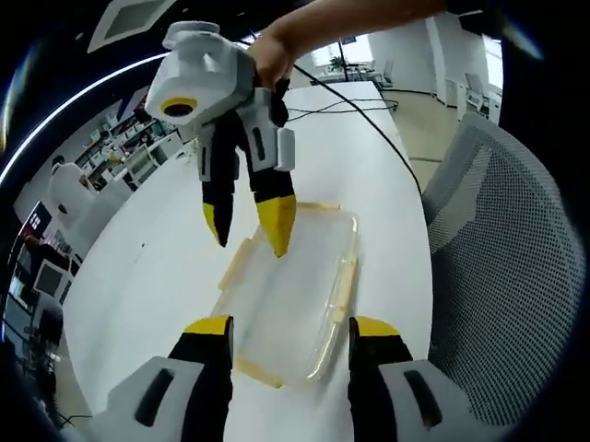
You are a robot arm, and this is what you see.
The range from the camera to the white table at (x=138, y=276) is 12.6 in.
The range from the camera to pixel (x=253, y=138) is 5.2 in.
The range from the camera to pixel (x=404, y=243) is 9.0 in.
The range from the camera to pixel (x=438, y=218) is 9.6 in.
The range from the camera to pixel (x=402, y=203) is 10.8 in.
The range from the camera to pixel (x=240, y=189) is 16.7 in.
